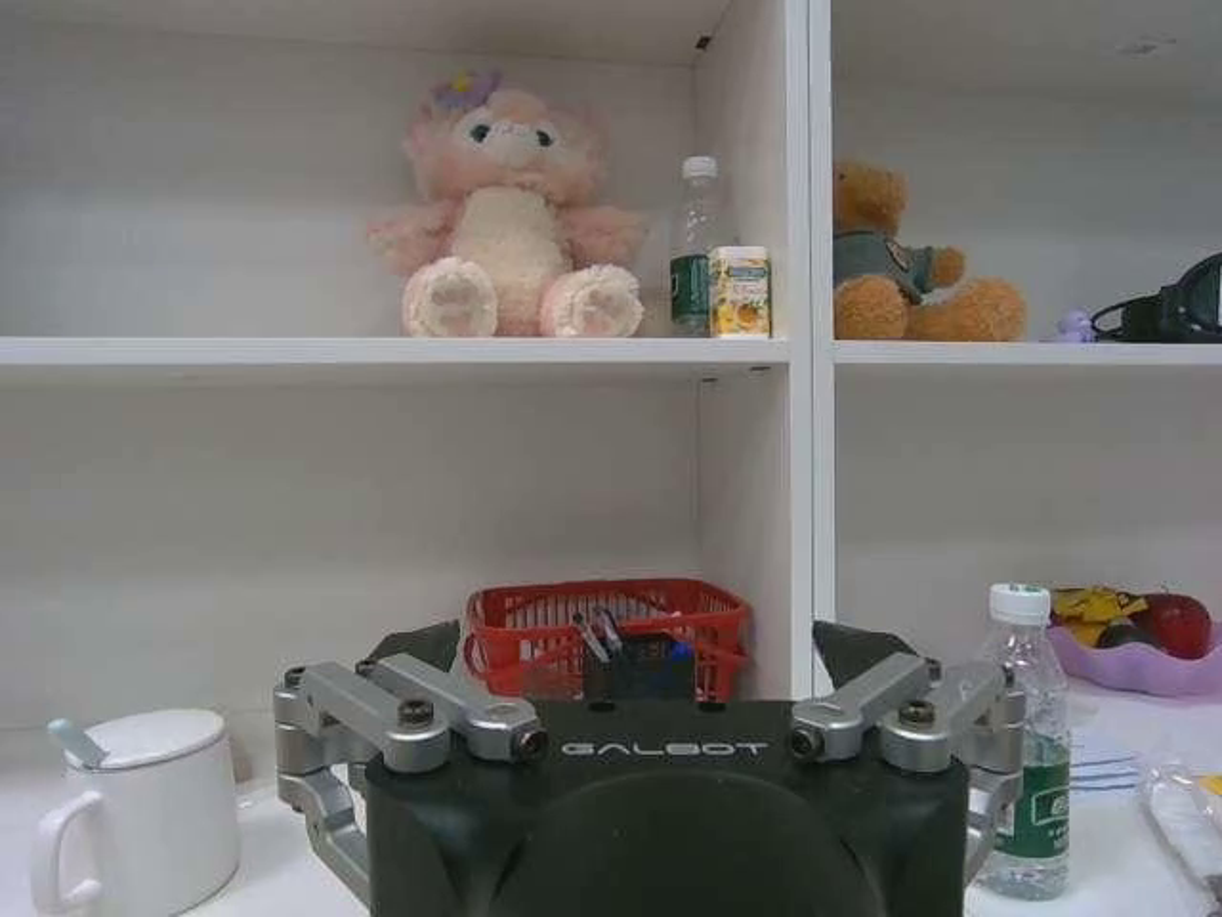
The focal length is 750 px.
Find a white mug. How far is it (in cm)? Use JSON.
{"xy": [155, 807], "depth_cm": 42.1}
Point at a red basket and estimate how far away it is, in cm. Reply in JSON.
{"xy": [524, 648], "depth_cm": 61.6}
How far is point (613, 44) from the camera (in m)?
0.758
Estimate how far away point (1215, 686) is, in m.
0.734
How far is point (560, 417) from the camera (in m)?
0.794
